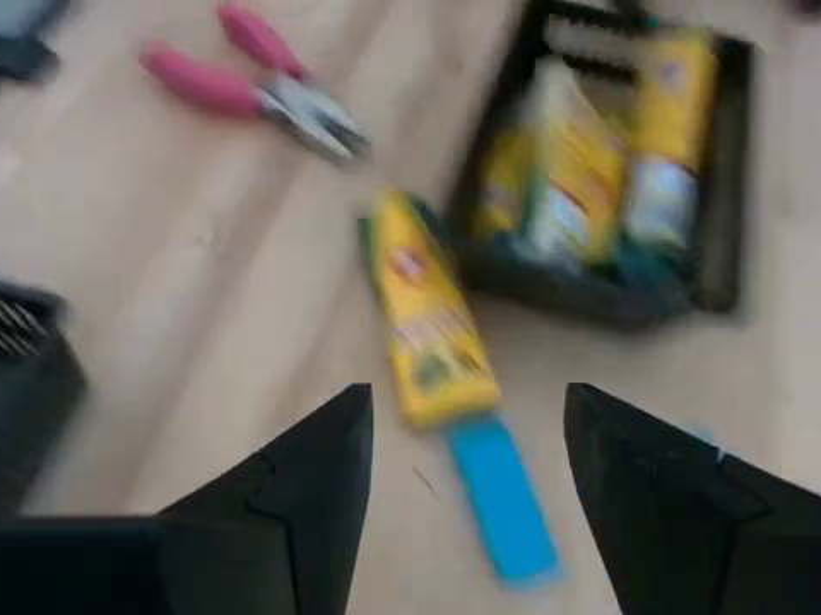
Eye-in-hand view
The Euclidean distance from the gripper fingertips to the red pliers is 221 mm.
